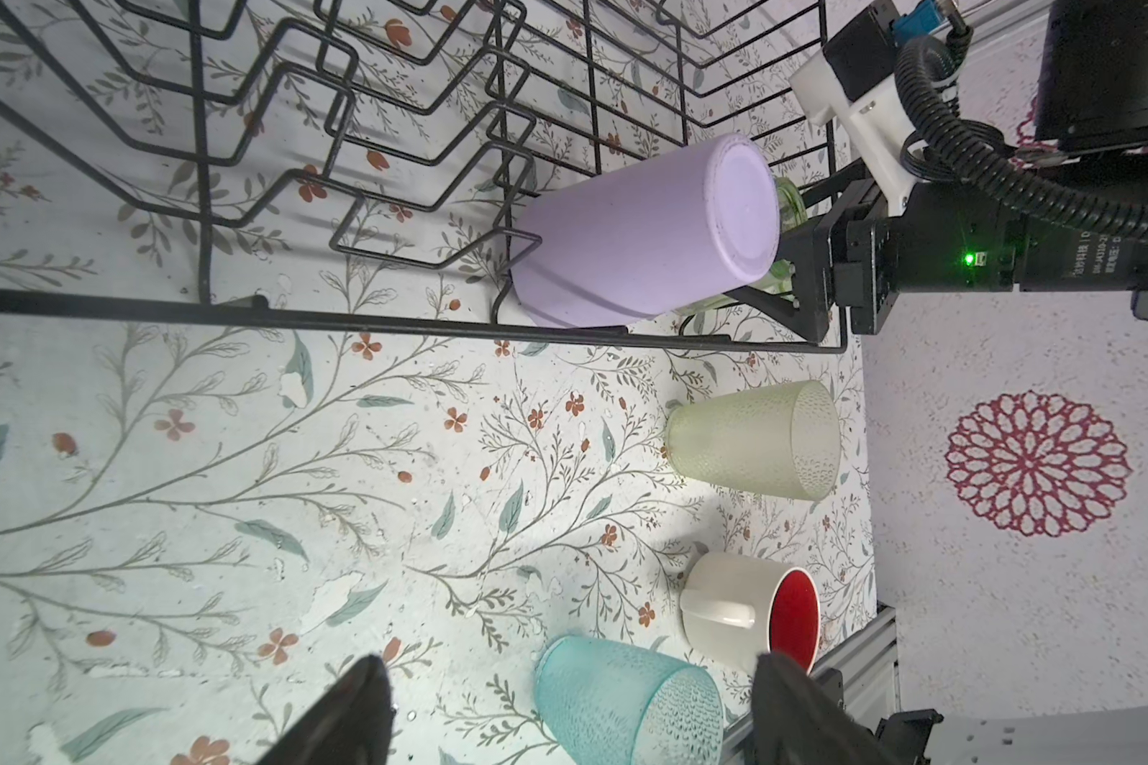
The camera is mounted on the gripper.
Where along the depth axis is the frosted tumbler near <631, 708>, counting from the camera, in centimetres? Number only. 24.3
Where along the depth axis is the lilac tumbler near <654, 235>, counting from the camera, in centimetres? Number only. 21.8
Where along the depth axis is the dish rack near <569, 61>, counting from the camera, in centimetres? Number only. 36.2
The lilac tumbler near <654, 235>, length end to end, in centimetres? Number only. 14.5
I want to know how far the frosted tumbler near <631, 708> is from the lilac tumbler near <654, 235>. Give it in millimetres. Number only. 216
